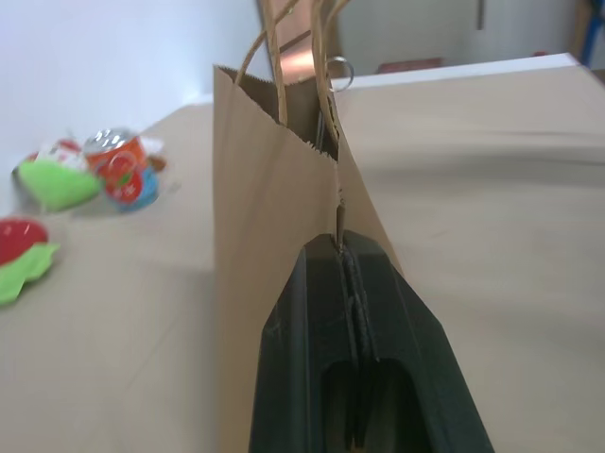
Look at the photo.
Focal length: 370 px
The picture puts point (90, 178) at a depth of 0.495 m.
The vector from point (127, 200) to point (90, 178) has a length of 0.091 m.
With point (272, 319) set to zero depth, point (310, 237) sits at 0.031 m.
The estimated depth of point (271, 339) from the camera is 0.063 m.
